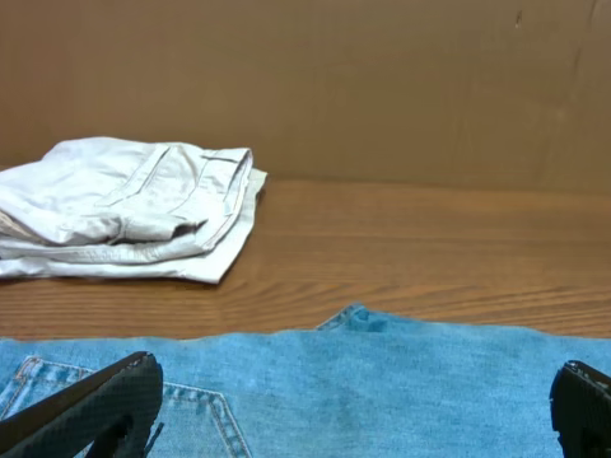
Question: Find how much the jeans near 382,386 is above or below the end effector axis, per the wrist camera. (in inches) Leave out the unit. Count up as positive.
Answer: -6.4

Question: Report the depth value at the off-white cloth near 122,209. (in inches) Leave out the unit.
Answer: 16.2

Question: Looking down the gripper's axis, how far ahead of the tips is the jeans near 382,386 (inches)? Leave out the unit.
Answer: 5.9

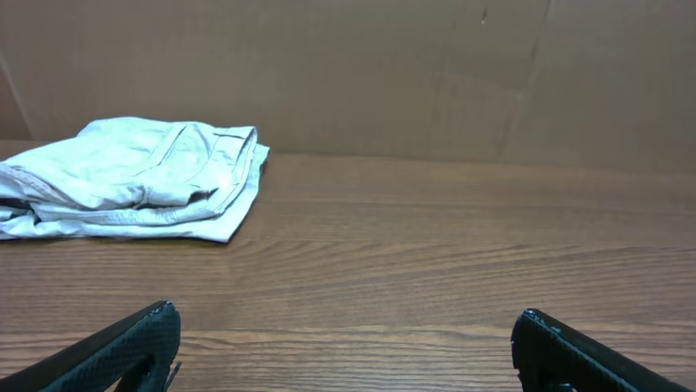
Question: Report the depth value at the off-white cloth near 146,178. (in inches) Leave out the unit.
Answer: 16.4

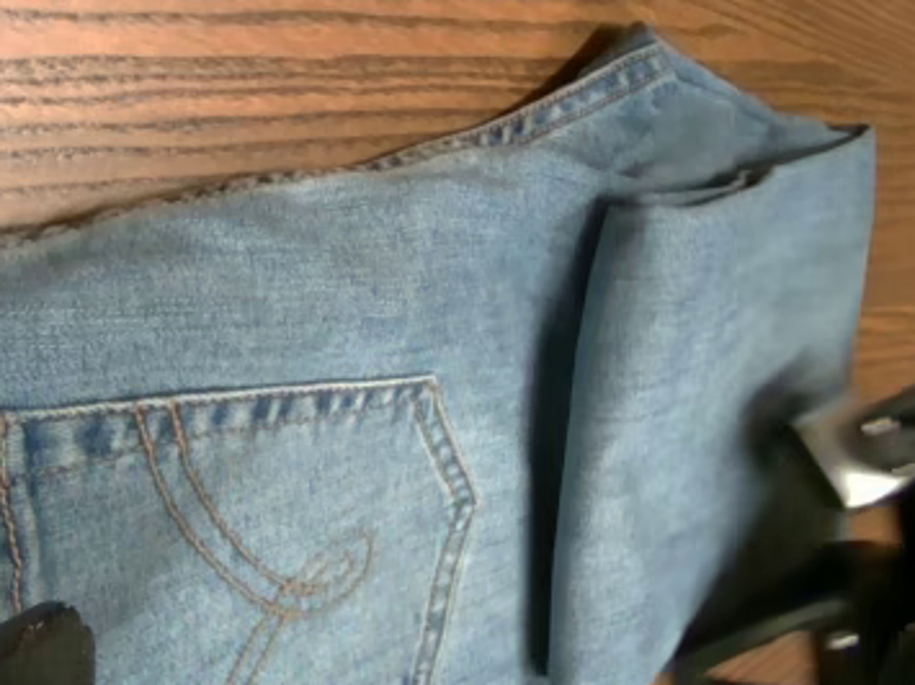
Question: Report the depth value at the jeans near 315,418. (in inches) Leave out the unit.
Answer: 8.0

